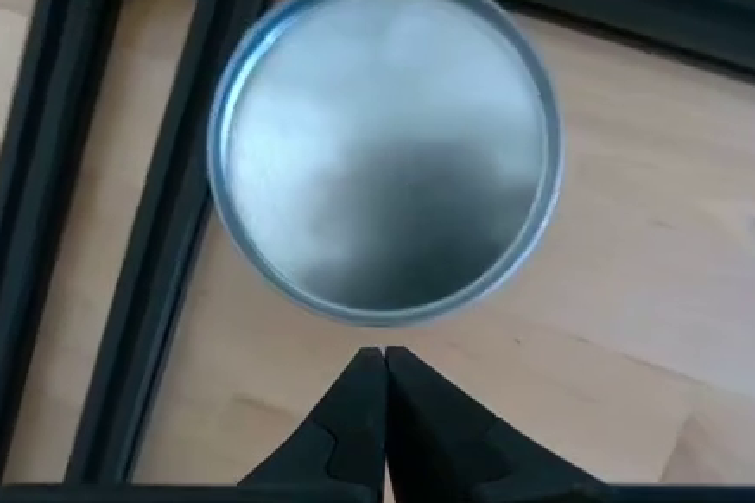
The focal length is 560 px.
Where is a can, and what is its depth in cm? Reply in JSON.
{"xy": [386, 127], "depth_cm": 11.0}
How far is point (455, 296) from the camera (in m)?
0.11
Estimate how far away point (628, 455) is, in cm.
20.4
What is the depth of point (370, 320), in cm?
11.5
